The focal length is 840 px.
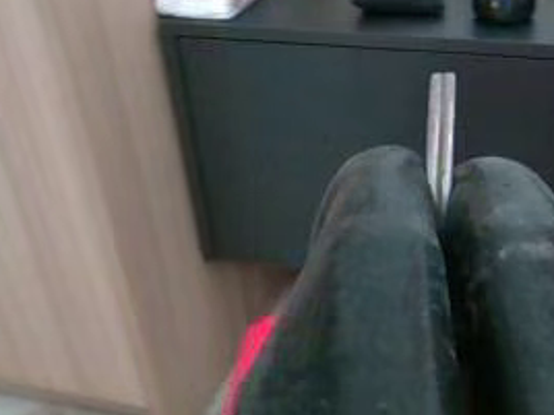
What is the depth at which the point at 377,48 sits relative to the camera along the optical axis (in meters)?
0.92

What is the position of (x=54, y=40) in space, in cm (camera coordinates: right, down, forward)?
(-22.1, -17.1, 86.7)

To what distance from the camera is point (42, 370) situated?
3.872 feet

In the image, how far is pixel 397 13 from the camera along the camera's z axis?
0.96 meters

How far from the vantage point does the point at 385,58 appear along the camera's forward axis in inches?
36.17

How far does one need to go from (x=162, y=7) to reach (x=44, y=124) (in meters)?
0.20

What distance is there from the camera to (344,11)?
98.2 cm

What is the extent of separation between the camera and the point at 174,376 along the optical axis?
1144 millimetres

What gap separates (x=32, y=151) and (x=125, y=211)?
0.398ft

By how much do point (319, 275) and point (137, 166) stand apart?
3.166 feet

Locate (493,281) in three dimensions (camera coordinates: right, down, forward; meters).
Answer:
(0.017, 0.006, 0.066)

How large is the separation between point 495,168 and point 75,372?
1.13 metres

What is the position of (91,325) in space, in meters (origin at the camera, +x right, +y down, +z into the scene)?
(-0.231, 0.146, 1.086)

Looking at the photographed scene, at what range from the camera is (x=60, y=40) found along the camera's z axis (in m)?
0.87

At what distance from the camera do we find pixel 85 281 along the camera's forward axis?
1043 millimetres

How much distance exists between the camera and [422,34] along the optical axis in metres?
0.90

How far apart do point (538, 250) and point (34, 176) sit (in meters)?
0.96
